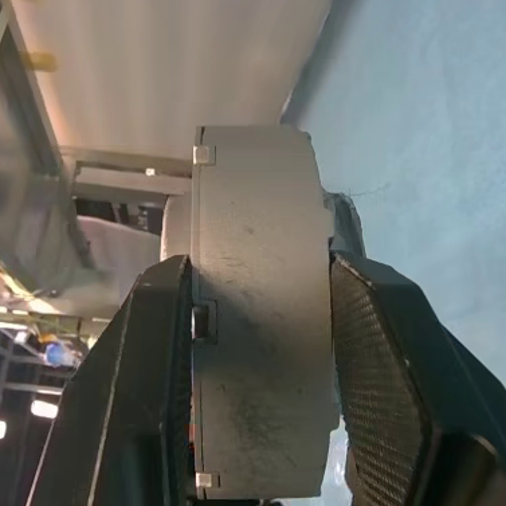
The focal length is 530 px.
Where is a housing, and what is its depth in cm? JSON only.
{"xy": [259, 329], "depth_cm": 9.2}
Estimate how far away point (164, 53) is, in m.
0.757
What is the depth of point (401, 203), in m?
0.341
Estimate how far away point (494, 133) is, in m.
0.252
